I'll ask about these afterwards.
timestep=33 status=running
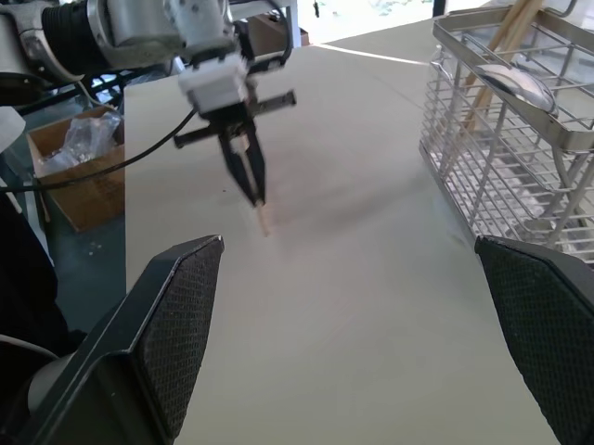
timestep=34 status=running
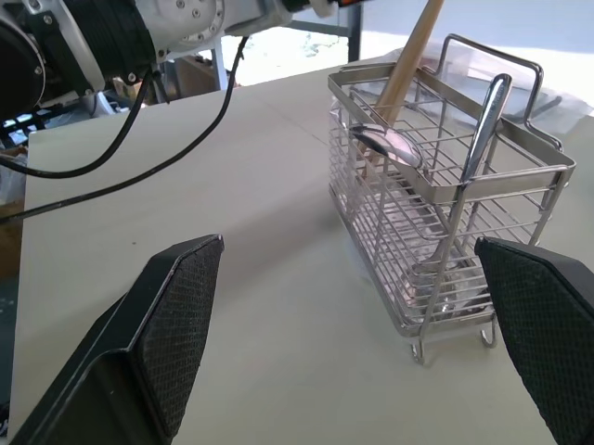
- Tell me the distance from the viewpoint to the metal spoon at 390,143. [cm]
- 20.1 cm
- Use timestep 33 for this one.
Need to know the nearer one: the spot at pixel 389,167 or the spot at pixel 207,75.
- the spot at pixel 207,75
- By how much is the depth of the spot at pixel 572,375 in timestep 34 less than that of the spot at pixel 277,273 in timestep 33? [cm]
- 24.2 cm
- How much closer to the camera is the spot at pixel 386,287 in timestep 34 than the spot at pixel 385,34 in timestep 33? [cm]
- 41.3 cm
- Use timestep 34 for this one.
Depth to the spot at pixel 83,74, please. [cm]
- 23.8 cm
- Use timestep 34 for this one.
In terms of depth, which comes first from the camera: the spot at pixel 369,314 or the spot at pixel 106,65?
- the spot at pixel 106,65
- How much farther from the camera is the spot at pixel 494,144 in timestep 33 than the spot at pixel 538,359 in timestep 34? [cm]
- 16.2 cm
